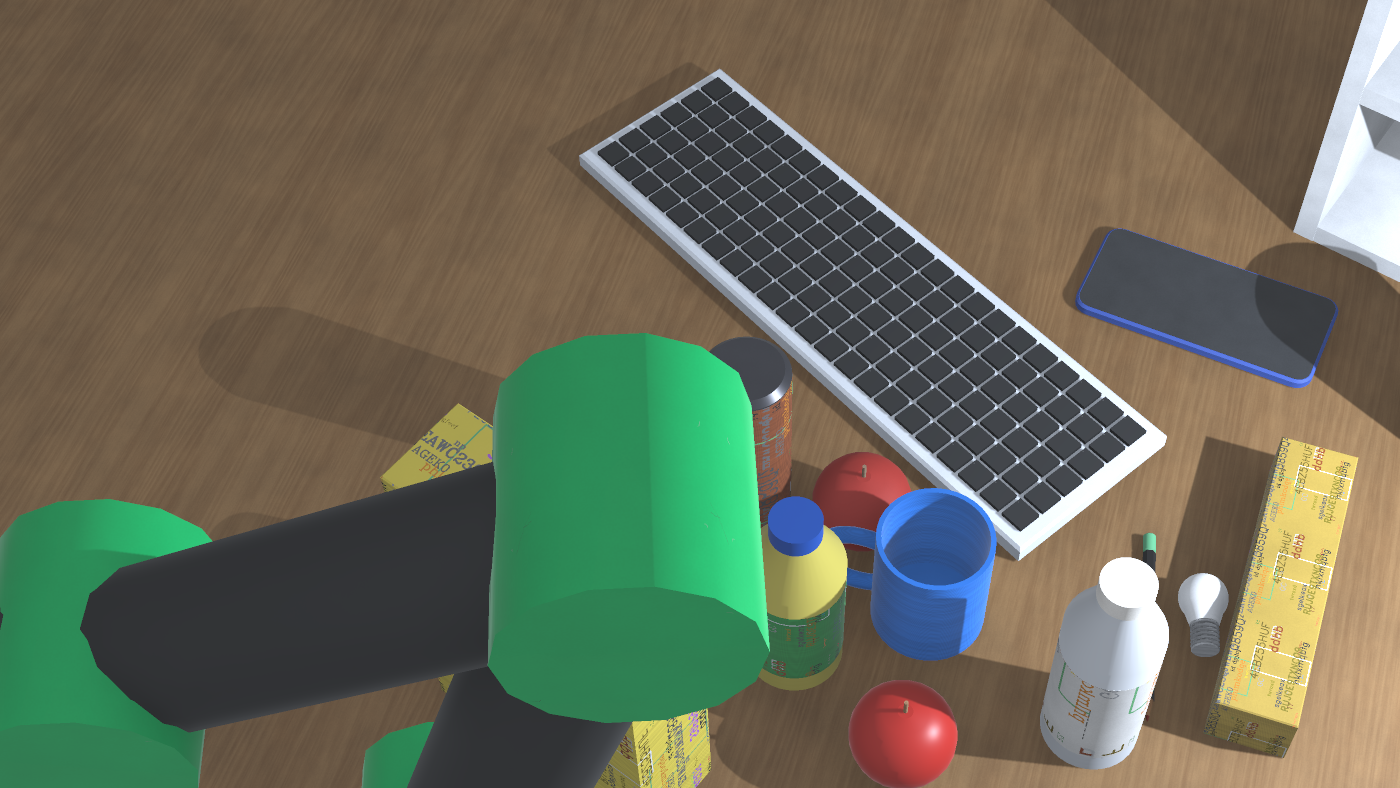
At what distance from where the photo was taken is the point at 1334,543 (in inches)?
45.51

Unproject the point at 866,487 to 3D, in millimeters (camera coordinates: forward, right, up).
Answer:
(1170, 99, -55)

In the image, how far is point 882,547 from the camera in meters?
1.114

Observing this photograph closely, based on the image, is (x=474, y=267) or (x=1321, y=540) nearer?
(x=1321, y=540)

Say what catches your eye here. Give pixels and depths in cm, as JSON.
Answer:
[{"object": "bottle", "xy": [1105, 667], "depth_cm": 102.8}, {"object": "mug", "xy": [929, 555], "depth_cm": 119.1}]

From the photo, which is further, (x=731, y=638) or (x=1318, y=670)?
(x=1318, y=670)

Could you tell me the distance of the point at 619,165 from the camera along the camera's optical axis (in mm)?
1380

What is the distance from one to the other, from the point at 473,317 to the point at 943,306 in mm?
313

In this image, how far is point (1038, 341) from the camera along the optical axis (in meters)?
1.282

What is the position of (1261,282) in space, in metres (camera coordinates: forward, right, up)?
(1.312, 0.373, 0.074)

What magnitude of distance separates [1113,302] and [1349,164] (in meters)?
0.185

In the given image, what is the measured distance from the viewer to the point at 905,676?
45.55 inches

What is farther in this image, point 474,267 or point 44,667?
point 474,267

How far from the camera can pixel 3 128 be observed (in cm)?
144.4

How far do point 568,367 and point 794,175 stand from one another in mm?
721

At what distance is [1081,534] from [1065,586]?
0.039m

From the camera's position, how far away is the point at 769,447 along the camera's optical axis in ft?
3.768

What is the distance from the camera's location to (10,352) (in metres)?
1.320
